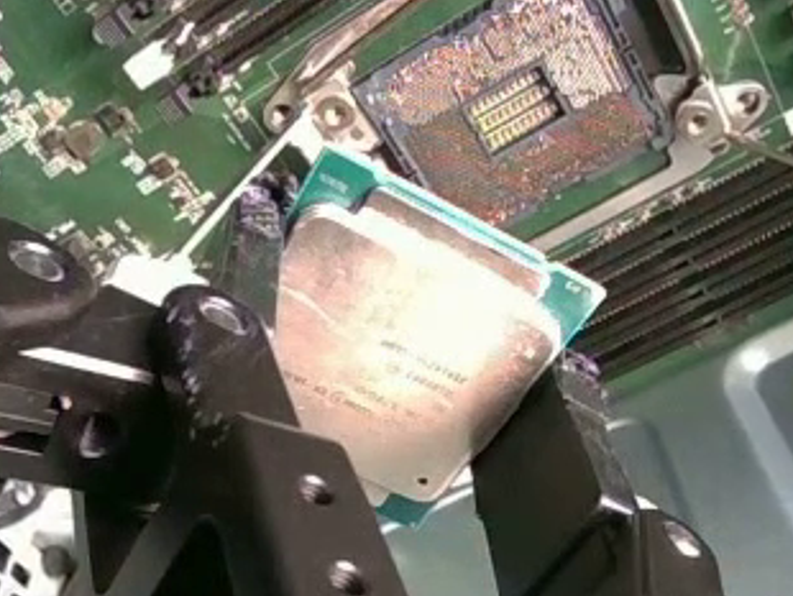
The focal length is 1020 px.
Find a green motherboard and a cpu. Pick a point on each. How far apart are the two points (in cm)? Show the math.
Green motherboard: at (29, 11), depth ≈ 22.8 cm
Cpu: at (418, 354), depth ≈ 14.7 cm
Difference in the image plane ≈ 11.4 cm
Depth difference = 22.8 - 14.7 = 8.1 cm
Straight-line distance = √(difference in the image plane² + depth difference²) = √(11.4² + 8.1²) = 14.0 cm
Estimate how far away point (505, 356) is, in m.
0.147
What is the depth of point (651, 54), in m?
0.229
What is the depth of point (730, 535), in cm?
23.4
